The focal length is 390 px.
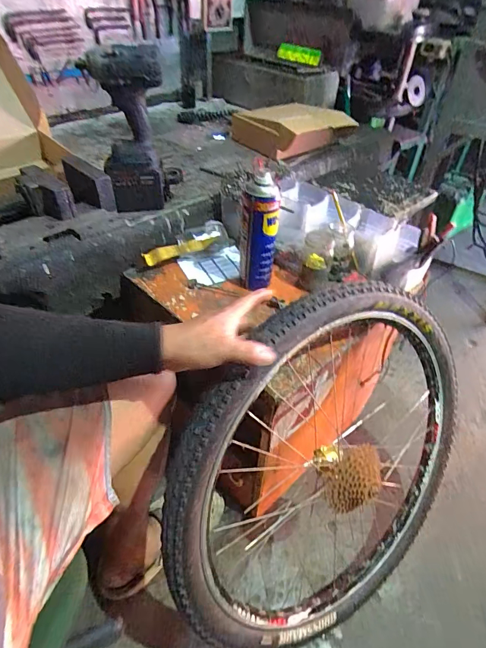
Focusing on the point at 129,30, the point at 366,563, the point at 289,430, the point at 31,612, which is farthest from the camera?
the point at 129,30

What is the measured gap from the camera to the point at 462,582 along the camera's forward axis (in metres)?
0.82

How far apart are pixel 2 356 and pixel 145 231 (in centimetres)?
45.1

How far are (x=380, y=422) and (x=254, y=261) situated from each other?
638 mm

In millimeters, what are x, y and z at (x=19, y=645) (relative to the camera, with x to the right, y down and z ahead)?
(-234, 336, 405)

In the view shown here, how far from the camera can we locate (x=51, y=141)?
3.069 feet

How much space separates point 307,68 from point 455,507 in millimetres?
1469

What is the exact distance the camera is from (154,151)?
776 millimetres

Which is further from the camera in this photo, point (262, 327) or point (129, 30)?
point (129, 30)

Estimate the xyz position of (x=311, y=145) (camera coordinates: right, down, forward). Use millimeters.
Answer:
(197, -516, 1117)

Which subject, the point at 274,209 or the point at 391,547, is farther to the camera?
the point at 391,547

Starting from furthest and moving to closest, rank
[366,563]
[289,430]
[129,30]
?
[129,30] → [366,563] → [289,430]

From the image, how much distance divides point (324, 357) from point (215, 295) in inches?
9.67

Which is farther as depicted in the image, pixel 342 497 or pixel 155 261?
pixel 155 261

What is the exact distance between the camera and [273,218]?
26.42 inches

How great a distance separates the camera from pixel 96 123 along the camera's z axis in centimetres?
129.2

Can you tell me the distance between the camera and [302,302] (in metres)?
0.54

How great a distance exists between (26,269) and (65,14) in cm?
83.6

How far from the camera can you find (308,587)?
812 millimetres

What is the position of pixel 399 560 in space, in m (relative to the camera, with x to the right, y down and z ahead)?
(0.330, 0.498, 0.816)

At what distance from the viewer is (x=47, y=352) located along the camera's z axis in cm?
45.7

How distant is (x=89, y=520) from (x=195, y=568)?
0.15m

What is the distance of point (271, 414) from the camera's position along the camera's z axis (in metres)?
0.61
